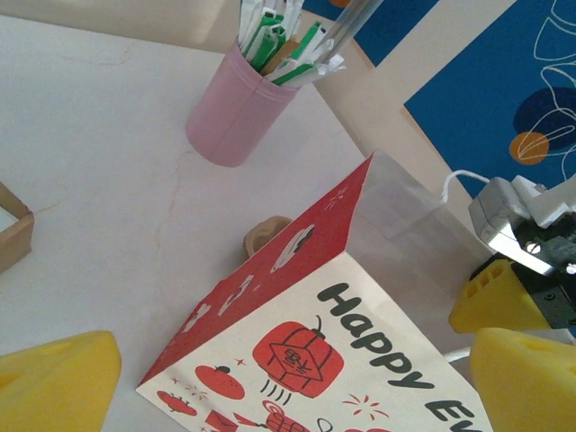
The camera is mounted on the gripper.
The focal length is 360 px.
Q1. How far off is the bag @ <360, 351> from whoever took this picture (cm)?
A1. 17.1 centimeters

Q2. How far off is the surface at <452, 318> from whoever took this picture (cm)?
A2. 25.9 centimeters

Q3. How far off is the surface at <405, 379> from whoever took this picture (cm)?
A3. 17.0 centimeters

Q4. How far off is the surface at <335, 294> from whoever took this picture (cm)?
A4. 15.8 centimeters

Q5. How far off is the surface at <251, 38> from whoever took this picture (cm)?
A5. 39.3 centimeters

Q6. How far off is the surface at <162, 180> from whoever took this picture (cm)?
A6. 44.9 centimeters

